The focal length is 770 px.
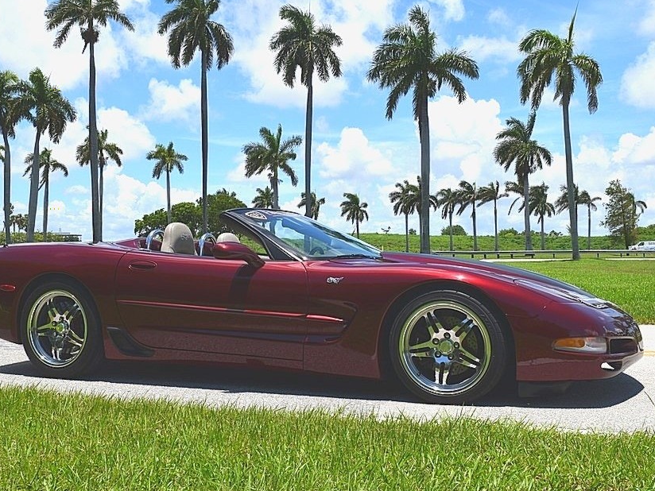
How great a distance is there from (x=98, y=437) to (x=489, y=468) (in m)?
1.90

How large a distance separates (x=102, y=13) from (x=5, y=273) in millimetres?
42943

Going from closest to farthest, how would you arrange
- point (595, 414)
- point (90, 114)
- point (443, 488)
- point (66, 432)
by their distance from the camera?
point (443, 488)
point (66, 432)
point (595, 414)
point (90, 114)

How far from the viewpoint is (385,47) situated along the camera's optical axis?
44322mm

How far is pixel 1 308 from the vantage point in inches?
249

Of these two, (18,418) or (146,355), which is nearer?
(18,418)

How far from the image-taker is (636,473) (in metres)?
3.30

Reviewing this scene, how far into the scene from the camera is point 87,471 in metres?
3.27

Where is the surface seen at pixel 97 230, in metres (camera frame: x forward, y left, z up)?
(45.72, 13.79, 0.88)

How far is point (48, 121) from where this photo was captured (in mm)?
55918

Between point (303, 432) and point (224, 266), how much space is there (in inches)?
72.5

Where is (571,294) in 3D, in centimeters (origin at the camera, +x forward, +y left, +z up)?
(514, -160, -32)

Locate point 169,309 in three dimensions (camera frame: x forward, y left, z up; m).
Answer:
(5.58, 1.15, -0.47)

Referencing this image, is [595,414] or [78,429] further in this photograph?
[595,414]

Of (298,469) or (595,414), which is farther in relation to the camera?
(595,414)

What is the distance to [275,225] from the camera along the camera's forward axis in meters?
5.66

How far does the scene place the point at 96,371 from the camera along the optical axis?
19.8 ft

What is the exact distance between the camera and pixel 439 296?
4.93 meters

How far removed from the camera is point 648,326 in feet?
31.1

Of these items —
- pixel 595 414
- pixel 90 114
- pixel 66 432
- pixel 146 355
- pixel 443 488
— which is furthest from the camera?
pixel 90 114

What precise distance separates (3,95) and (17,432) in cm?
5824

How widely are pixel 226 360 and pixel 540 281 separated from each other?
7.36 feet

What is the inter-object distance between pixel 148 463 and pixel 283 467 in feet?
1.96
